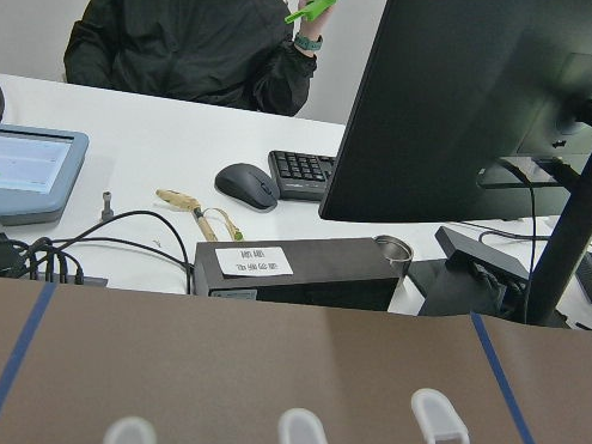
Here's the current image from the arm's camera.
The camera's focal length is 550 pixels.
<question>Which is closer to where the photo was taken from, the spot at (29, 291) or the spot at (47, 190)?</question>
<answer>The spot at (29, 291)</answer>
<question>Distance of the spot at (525, 158) from the lens, in mm? A rough figure will do.</question>
<answer>624 mm</answer>
<question>Find the distance between the spot at (189, 357) and the camera. Answer in mm. A rough figure will do.</question>
<answer>447 mm</answer>
<question>Please report the distance between the lens and the spot at (229, 273). Answer in mm. A rough figure will do.</question>
<answer>597 mm</answer>
<question>What is the distance between the spot at (525, 158) and the spot at (47, 190), measured point to point, in mm? A rough figure will do.</question>
<answer>592 mm</answer>
<question>At what distance from the camera does the spot at (145, 285) appear, in mm? A rough figure will do.</question>
<answer>655 mm</answer>
<question>the camera and the spot at (585, 44) more than 870 mm apart? (yes/no)</question>
<answer>No</answer>
